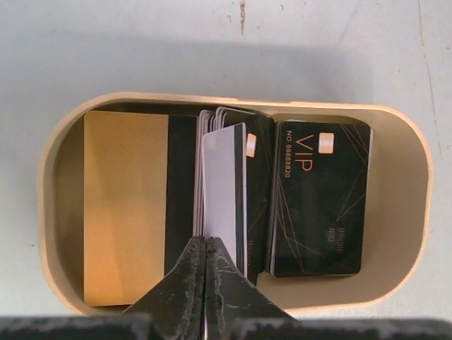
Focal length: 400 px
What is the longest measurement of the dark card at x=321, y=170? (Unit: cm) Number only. 8.4
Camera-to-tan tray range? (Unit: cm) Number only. 21.5
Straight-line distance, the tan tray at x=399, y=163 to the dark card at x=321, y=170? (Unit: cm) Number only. 4.3
